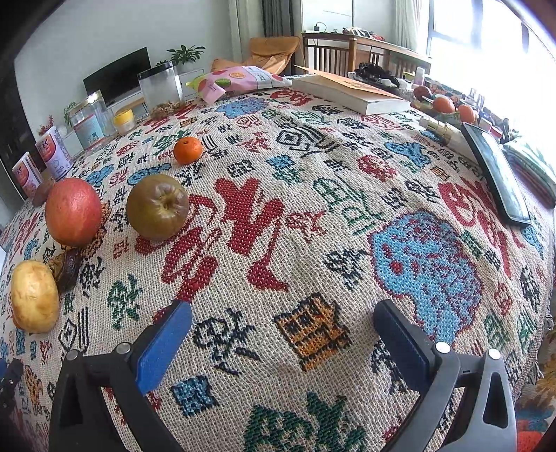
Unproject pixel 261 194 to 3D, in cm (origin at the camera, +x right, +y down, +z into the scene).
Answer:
(-1.3, -2.5, 17.1)

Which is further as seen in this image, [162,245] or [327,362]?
[162,245]

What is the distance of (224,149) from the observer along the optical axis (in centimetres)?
22.2

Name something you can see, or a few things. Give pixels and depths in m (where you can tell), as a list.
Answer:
- phone (495, 174)
- yellow pear (33, 295)
- book (348, 93): 0.285 m
- red apple (72, 211)
- mandarin (188, 150): 0.202 m
- dark date (68, 267)

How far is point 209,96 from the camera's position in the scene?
0.335 metres

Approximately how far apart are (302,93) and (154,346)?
1.441 feet

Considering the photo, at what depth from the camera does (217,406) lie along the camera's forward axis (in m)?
0.076

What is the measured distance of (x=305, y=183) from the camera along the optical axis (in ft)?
0.577

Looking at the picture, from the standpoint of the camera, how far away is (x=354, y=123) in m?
0.256

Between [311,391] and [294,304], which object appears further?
[294,304]

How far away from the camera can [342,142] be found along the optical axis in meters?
0.212

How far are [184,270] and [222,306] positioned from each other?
0.125 ft

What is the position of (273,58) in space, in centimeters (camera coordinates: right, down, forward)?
(-4.2, -132.1, 132.3)

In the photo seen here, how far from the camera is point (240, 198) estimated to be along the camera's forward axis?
0.557 ft

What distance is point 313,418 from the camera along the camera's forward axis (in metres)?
0.070

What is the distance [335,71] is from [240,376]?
2.208m

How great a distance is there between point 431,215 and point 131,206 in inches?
8.78

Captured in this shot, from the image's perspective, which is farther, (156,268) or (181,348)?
(156,268)
